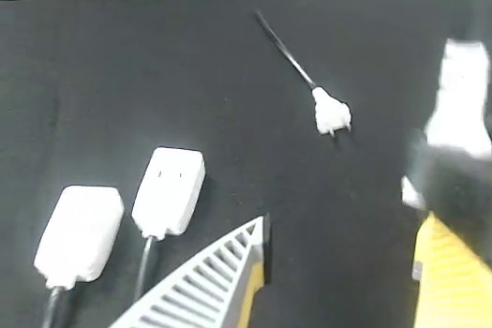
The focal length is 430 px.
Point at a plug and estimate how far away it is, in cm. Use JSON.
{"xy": [332, 113], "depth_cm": 30.2}
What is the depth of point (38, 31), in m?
0.357
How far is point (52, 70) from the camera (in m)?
0.327
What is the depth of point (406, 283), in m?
0.236
